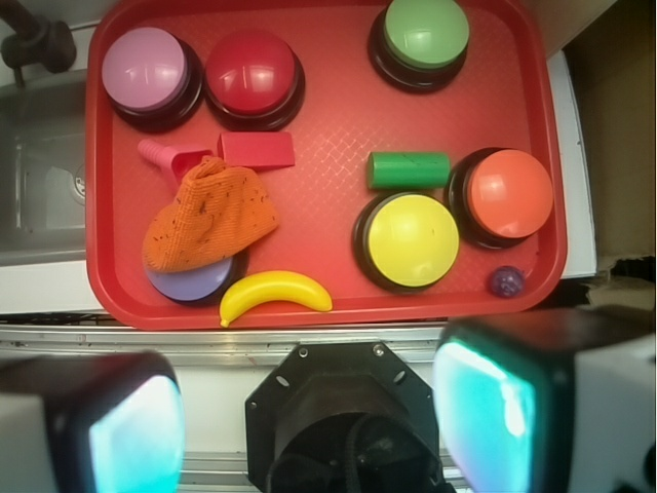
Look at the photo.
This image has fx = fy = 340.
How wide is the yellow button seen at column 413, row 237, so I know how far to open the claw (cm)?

Approx. 7.2 centimetres

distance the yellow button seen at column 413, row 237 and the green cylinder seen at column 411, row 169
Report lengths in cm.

Approx. 5.4 centimetres

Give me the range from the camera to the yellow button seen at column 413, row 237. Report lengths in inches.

Approx. 9.9 inches

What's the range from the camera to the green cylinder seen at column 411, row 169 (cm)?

Approx. 26.1 centimetres

